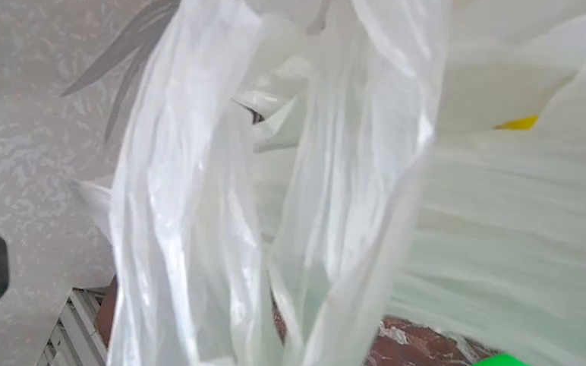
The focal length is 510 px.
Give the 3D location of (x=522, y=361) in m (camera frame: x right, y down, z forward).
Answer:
(0.088, 0.065, 0.206)

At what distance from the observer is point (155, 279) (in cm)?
10.2

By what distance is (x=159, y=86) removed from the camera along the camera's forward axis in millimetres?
109

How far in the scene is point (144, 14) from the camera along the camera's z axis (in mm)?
568

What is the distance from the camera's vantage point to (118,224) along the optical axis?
108mm

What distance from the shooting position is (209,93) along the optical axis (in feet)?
0.333

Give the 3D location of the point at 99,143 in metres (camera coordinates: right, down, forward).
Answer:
(-0.231, -0.043, 0.589)

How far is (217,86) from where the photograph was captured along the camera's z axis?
0.102 meters

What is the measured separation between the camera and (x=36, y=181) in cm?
55.9

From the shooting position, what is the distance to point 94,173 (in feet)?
1.965

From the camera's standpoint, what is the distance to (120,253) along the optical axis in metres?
0.107

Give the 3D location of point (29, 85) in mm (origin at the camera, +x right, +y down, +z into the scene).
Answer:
(-278, -95, 517)
